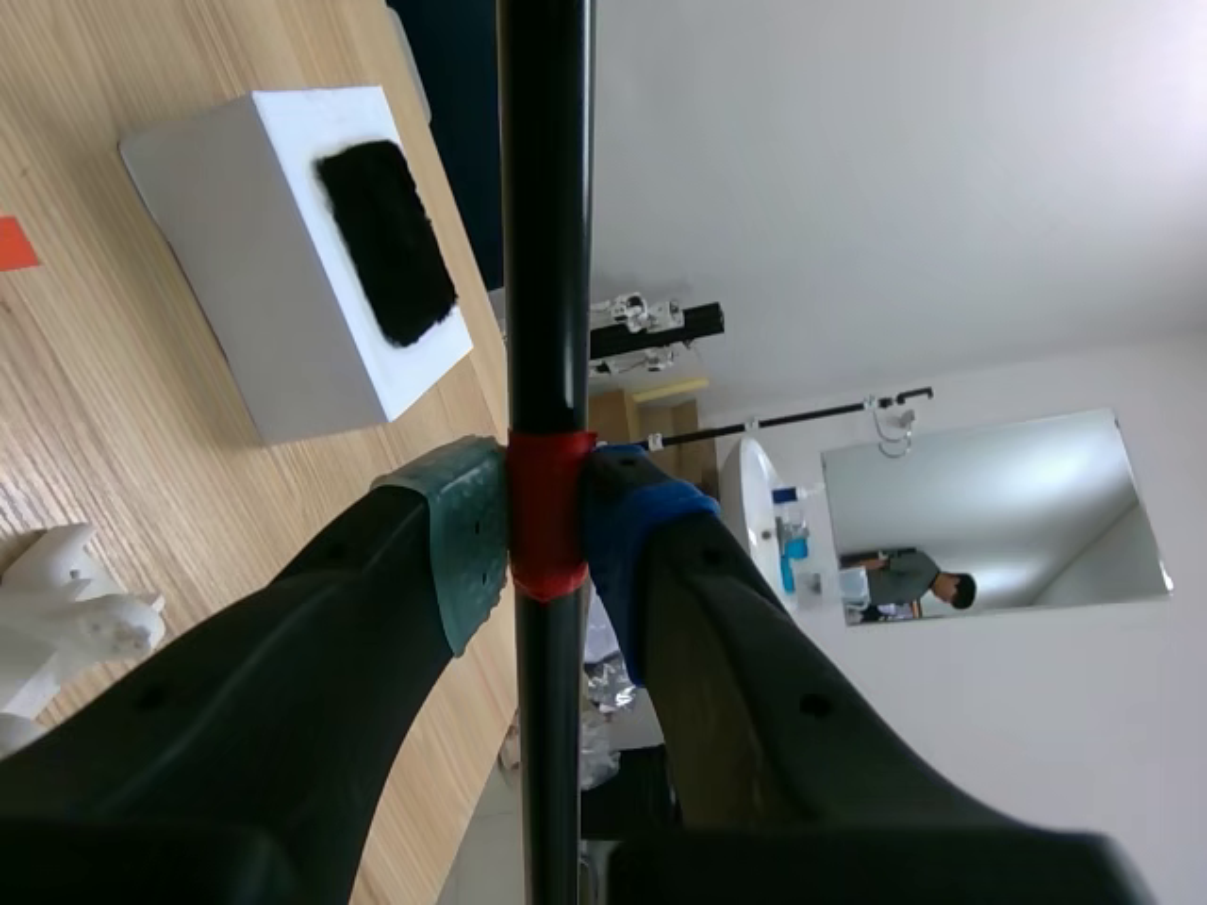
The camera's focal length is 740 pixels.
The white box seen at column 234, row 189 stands 8 centimeters high.
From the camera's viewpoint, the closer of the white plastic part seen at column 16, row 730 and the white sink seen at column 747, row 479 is the white plastic part.
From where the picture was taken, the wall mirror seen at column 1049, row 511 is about 255 centimeters away.
